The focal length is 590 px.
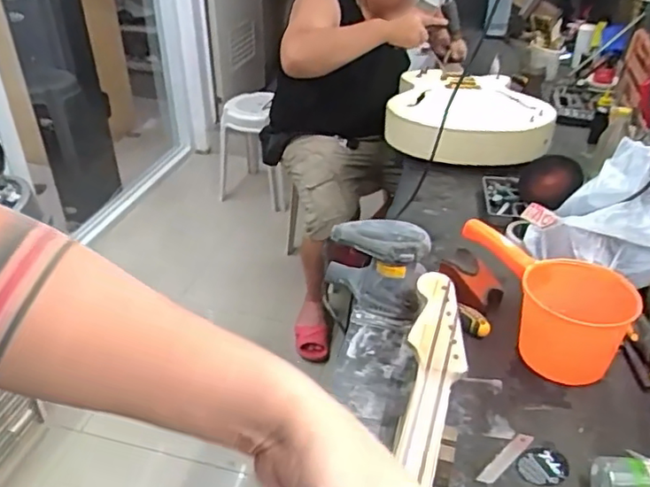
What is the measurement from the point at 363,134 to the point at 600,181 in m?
0.920

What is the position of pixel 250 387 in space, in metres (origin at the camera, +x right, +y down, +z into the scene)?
(-0.044, 0.084, 0.345)

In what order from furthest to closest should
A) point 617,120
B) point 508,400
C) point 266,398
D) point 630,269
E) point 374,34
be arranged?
point 374,34
point 617,120
point 630,269
point 508,400
point 266,398

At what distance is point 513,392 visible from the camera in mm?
835

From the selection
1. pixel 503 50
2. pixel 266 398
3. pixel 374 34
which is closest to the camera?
pixel 266 398

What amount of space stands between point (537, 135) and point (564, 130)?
31.1 centimetres

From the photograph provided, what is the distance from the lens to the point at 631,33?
168.0 cm

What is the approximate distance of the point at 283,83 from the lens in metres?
1.857

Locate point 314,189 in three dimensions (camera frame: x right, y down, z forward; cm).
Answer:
(-3.0, -16.0, 174.2)

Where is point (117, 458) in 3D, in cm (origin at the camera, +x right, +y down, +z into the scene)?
(-58.5, 60.5, 166.7)

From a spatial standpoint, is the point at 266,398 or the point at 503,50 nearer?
the point at 266,398

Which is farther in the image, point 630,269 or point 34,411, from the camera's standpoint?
point 34,411

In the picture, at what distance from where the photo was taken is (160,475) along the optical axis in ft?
5.379

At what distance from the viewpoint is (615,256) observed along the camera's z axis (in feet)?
3.190

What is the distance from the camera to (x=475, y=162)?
137.6 centimetres

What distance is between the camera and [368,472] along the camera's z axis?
0.331 meters

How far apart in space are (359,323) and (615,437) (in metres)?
0.389

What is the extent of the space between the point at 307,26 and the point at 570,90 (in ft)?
2.678

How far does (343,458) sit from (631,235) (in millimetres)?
802

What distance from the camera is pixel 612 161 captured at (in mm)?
1042

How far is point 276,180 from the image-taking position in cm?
259.8

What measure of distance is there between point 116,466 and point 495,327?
4.007ft

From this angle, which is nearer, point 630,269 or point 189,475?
point 630,269
